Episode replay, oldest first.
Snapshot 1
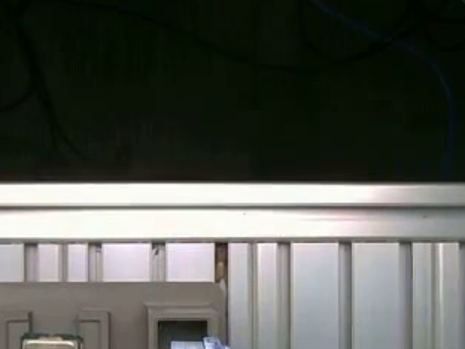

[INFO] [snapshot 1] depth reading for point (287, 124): 1.3 m
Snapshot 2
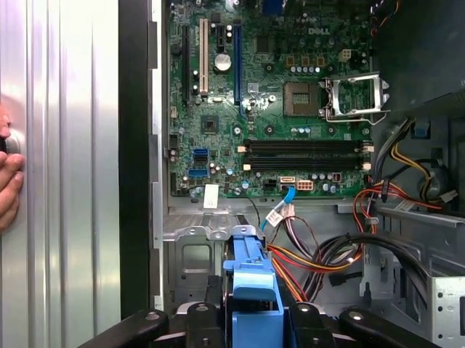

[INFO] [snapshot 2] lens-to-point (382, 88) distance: 0.3 m
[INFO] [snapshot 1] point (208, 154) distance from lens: 1.2 m
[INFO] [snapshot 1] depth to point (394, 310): 0.4 m
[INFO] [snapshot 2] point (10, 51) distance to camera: 0.3 m
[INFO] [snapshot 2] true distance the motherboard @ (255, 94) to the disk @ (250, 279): 0.3 m
